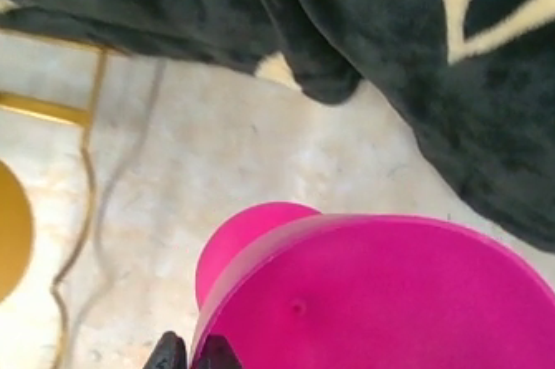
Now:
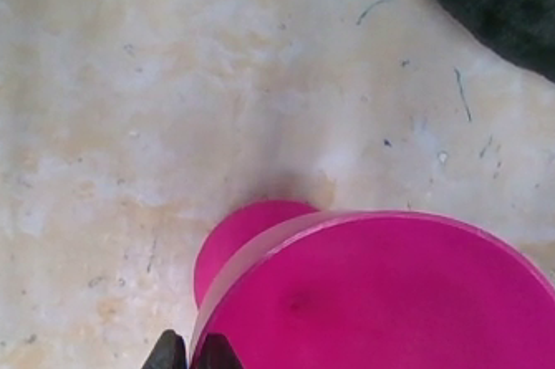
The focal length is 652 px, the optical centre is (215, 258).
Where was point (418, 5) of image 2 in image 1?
[427, 170]
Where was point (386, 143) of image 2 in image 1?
hidden
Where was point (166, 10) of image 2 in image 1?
[268, 151]
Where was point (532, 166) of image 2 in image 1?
hidden
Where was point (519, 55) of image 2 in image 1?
[482, 211]
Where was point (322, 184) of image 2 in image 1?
hidden
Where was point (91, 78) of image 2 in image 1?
[215, 186]
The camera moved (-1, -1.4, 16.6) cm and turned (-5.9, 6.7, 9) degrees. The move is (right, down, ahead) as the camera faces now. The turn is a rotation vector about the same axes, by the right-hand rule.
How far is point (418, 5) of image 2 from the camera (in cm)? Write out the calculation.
In image 1: (427, 170)
Lens distortion: small
Without the rotation = (427, 170) rotated by (5.9, -6.7, -9) degrees = (328, 78)
Disparity in x = 328 - 418 = -90 px
Pixels from centre = 328 - 215 = 113 px
Depth = (focal length * move right - pixels from centre * move ahead) / disparity = (652 * (-1) - 113 * 16.6) / (-90) = (-652 - 1875.8) / (-90) = -2527.8 / (-90) = 28.1 cm
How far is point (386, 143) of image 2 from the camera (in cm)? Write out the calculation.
In image 1: hidden, so can't triangulate
Estimated depth: about 29.2 cm
